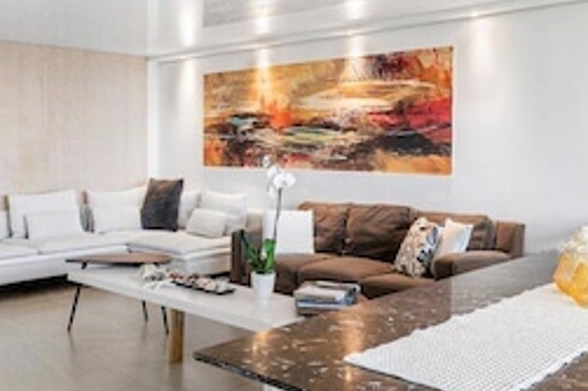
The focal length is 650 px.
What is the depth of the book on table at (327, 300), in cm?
322.5
